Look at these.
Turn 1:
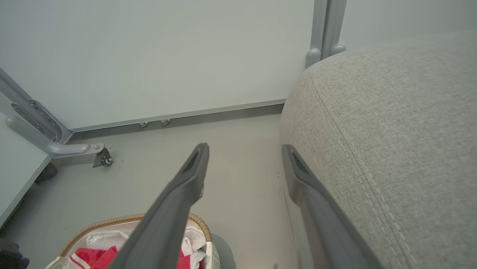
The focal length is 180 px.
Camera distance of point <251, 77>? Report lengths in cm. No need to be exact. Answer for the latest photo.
Roughly 60 cm.
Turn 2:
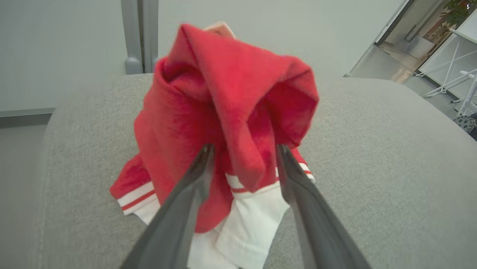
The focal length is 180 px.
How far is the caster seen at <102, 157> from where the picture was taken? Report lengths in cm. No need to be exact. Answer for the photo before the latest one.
It's roughly 68 cm from the lens.
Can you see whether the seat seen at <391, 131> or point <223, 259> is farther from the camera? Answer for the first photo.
Probably point <223, 259>.
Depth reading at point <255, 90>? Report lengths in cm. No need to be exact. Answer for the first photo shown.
Roughly 64 cm from the viewpoint.
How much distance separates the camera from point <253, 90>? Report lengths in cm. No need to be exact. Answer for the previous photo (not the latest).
Around 64 cm.
